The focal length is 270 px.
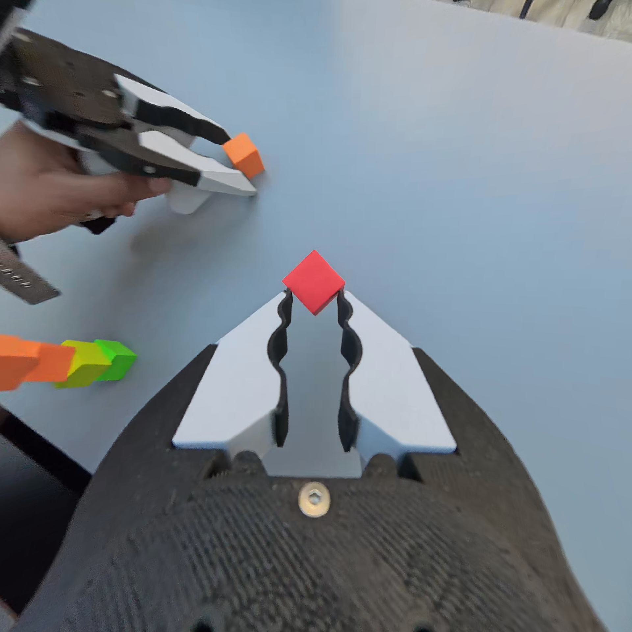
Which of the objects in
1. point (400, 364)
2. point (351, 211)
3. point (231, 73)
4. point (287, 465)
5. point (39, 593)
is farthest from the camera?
point (231, 73)

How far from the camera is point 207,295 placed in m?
0.250

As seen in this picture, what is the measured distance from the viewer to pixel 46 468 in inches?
9.18

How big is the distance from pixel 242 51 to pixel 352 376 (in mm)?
405

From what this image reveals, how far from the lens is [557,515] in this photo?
0.185 m

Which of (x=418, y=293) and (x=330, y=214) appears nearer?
(x=418, y=293)

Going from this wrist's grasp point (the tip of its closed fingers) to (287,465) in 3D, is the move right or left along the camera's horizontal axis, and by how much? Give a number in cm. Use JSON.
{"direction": "left", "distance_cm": 2.2}

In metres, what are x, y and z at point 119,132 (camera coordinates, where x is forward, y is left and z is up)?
(0.172, 0.127, 0.119)

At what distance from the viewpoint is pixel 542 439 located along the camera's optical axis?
19.6 centimetres

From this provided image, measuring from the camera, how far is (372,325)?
0.341 feet

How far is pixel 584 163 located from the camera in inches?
9.26

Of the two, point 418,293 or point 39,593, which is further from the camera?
point 418,293

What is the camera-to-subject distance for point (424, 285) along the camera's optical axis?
0.754 ft

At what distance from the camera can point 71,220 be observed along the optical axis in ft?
0.671

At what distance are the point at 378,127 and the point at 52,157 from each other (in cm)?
26.9

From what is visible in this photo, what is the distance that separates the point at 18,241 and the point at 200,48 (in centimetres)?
29.8

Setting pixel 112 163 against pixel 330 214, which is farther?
pixel 330 214

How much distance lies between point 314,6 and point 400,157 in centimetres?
22.8

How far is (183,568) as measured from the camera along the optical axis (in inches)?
1.64

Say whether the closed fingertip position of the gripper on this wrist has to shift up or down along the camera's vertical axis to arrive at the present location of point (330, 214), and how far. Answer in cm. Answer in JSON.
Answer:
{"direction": "up", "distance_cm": 8.3}

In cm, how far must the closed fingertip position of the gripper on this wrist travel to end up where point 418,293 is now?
11.7

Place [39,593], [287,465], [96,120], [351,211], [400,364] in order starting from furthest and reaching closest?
[351,211] → [287,465] → [96,120] → [400,364] → [39,593]

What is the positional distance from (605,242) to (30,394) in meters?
0.525

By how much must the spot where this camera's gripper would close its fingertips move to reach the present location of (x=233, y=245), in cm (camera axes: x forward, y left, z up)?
(10.5, 8.0, 5.4)

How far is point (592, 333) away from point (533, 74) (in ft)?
0.834

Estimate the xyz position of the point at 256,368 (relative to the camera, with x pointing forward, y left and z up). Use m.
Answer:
(0.084, 0.019, -0.017)

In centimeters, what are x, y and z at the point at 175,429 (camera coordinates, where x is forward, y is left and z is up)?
(6.6, 3.5, -2.8)
